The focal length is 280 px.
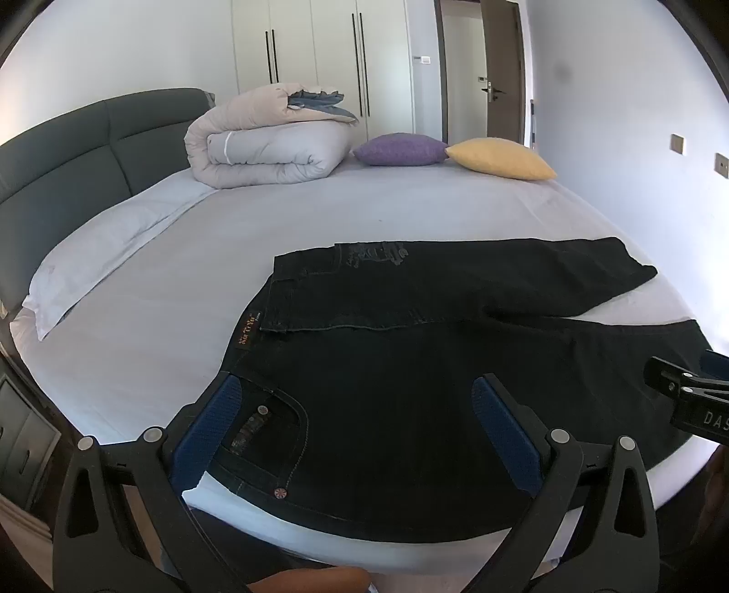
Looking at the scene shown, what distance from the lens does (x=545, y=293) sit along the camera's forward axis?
0.36 metres

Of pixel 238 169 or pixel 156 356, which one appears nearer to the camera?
pixel 156 356

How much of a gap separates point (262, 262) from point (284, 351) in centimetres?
29.7

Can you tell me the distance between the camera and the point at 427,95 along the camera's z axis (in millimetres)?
2308

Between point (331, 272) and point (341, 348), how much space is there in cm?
16.8

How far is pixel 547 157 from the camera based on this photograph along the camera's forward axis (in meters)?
2.03

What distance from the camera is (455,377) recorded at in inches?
10.41

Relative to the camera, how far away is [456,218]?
629 mm

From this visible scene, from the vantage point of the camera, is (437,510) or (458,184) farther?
(458,184)

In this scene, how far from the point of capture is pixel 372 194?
821 mm

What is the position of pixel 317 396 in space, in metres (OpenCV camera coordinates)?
(-0.040, 0.100, 0.267)

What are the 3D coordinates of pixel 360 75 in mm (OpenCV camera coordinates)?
(25, -1904, 1880)

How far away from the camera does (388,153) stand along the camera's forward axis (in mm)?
1078

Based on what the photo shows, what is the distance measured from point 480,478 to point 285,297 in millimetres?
345

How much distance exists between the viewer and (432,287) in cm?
39.0

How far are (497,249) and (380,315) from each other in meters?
0.28

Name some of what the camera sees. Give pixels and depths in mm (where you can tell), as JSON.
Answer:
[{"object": "bed", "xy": [319, 219], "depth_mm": 703}, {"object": "dark headboard", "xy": [91, 142]}, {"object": "purple cushion", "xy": [401, 148], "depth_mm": 1060}, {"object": "yellow cushion", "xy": [501, 158], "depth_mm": 863}, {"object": "rolled duvet", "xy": [269, 146], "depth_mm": 964}]

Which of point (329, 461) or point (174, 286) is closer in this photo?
point (329, 461)
